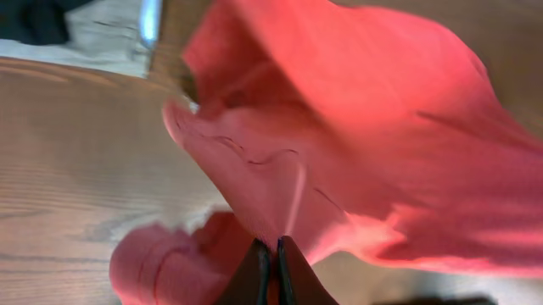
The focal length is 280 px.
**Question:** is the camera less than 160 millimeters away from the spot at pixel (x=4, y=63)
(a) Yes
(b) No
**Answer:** (b) No

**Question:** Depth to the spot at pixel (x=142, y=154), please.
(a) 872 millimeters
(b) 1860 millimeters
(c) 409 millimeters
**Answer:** (c) 409 millimeters

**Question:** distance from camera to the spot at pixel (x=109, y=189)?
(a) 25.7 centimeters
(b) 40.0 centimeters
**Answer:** (b) 40.0 centimeters

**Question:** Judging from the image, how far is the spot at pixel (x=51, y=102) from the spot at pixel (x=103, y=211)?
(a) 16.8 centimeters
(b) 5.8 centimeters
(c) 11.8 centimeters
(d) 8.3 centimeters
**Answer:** (a) 16.8 centimeters

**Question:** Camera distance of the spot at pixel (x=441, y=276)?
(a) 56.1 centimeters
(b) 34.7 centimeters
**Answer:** (a) 56.1 centimeters

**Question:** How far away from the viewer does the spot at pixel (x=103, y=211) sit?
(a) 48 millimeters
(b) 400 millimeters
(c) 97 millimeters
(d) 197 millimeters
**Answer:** (b) 400 millimeters

